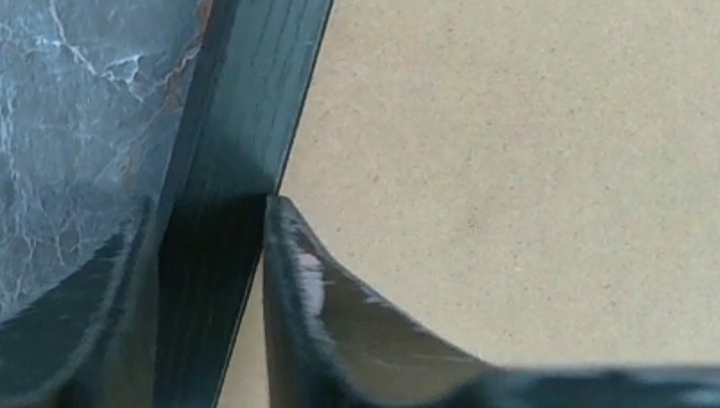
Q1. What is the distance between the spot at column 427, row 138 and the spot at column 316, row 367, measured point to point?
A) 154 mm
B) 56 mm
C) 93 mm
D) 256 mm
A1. C)

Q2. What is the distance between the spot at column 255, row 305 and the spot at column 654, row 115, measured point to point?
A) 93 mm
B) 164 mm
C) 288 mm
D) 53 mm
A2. A)

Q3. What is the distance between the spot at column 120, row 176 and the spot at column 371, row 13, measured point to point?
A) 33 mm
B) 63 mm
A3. B)

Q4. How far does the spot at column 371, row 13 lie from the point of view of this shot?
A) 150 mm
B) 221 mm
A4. A)

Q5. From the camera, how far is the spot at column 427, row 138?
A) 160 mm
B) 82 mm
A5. A)

